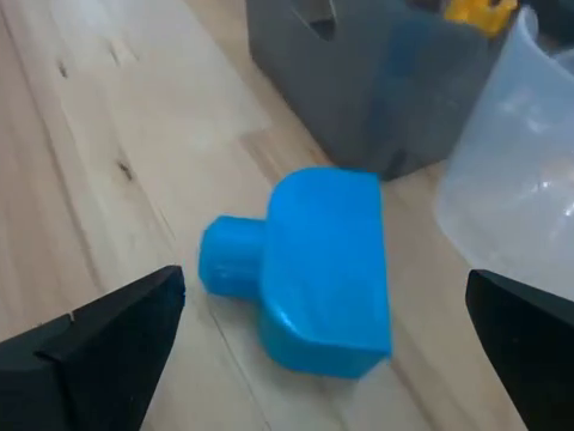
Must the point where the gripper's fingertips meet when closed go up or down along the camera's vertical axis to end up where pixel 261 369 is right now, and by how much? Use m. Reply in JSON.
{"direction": "down", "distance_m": 0.032}

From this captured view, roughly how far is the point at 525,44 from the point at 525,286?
64 millimetres

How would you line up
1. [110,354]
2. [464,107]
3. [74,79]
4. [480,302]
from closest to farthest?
[110,354], [480,302], [464,107], [74,79]

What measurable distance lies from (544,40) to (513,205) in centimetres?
15.0

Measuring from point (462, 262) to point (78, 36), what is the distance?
228mm

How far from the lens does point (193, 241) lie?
0.151m

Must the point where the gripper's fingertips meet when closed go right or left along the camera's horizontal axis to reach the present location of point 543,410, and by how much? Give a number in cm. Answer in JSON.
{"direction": "right", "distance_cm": 4.1}

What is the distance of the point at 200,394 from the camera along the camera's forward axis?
121 mm

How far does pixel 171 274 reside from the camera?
0.328 ft

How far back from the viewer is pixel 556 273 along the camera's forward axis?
163 millimetres

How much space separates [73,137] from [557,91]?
0.181 metres

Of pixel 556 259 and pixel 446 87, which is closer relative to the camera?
pixel 446 87

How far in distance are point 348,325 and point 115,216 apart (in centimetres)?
10.1

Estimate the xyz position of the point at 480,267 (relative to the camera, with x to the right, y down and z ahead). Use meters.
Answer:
(0.080, 0.022, 0.160)

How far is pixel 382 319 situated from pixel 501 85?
3.02 inches

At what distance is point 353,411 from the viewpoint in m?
0.124

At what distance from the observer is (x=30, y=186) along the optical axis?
0.513ft

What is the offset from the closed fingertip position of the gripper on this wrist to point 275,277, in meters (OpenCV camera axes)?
(-0.015, -0.001, 0.003)

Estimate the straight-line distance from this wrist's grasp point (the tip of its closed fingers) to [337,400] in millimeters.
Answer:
44

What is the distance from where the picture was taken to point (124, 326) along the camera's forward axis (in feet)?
0.251

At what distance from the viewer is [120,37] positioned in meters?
0.217

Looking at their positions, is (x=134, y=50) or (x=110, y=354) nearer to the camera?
(x=110, y=354)

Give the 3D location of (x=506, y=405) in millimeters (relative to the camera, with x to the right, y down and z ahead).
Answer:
(75, 65, 131)

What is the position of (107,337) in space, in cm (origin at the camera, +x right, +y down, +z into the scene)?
(-3.3, 2.2, 7.1)

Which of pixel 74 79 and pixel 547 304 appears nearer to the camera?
pixel 547 304

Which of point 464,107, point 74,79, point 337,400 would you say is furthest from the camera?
point 74,79

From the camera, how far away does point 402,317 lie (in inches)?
5.67
